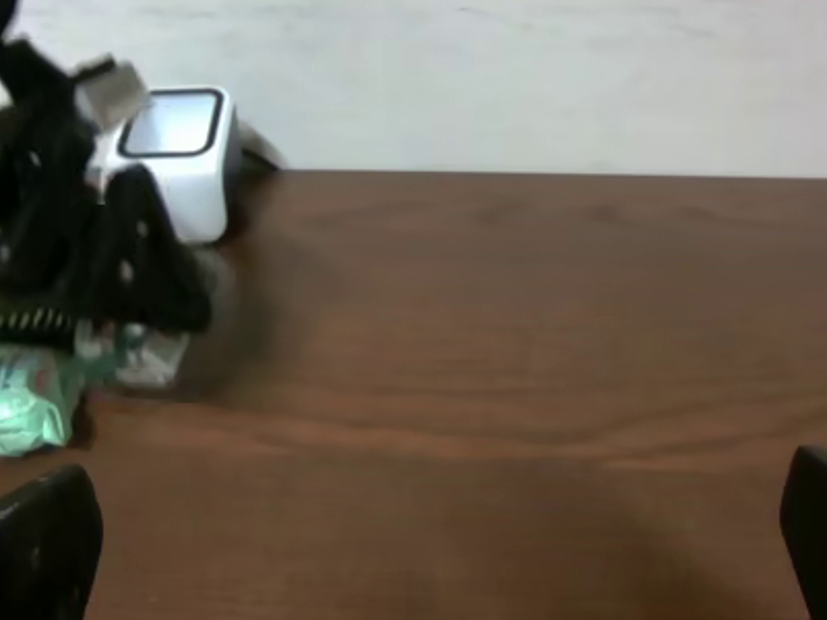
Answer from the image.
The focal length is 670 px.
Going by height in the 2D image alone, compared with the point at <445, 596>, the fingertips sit higher.
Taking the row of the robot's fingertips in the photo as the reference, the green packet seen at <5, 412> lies above it.
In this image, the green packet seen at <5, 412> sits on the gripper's left.
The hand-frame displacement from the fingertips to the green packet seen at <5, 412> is 7.7 inches left, 4.4 inches down and 7.0 inches forward.
